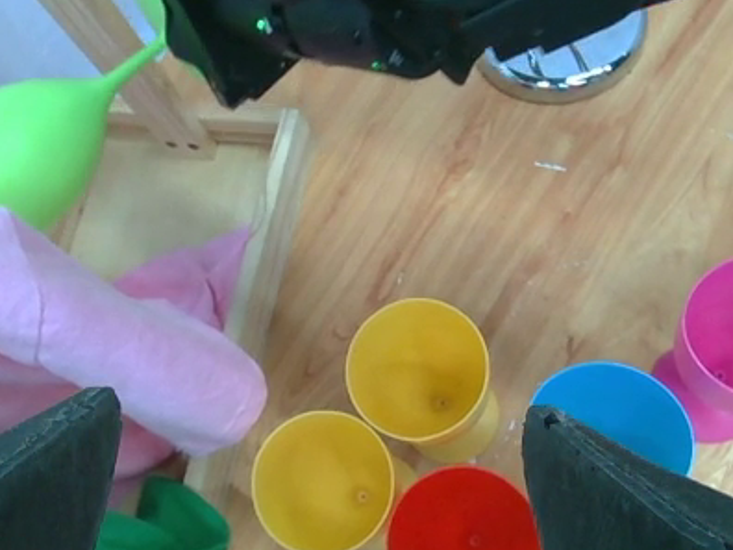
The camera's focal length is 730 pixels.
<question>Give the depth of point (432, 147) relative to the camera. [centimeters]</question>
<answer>65.6</answer>
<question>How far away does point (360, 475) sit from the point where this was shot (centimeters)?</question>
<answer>48.8</answer>
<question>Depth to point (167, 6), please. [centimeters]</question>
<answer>32.3</answer>
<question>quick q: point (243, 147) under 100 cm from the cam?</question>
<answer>yes</answer>
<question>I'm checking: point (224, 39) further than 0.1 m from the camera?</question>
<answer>yes</answer>
